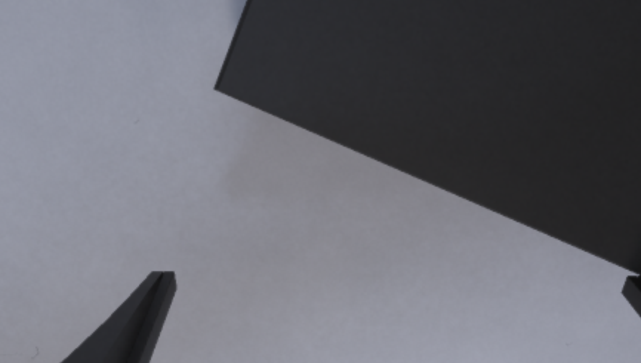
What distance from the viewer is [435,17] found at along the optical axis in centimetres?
9.1

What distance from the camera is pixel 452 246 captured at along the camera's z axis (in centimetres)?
15.2

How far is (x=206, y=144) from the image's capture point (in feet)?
0.448

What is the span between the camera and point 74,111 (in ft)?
0.433

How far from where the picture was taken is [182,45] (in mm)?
125

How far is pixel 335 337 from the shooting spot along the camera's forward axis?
167 millimetres

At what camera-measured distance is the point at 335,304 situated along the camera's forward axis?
16.1cm

